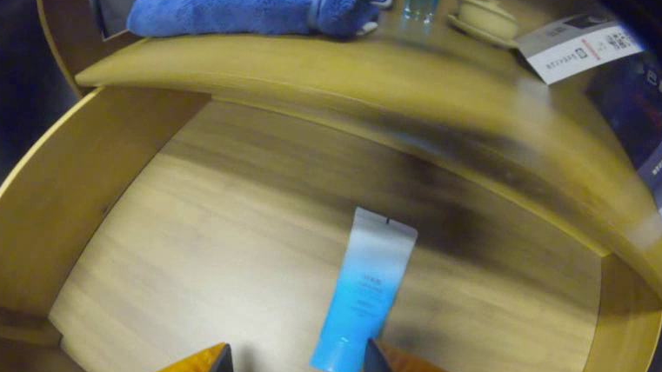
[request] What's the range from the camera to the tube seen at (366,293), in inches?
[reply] Roughly 6.3 in from the viewpoint.
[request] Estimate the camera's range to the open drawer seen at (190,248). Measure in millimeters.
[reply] The open drawer seen at (190,248) sits about 186 mm away.
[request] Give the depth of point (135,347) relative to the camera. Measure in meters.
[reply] I'd say 0.133 m.
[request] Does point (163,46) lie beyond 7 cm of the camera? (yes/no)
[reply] Yes.
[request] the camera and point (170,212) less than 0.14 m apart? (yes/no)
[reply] No.
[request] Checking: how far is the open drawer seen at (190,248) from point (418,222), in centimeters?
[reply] About 17.3 cm apart.
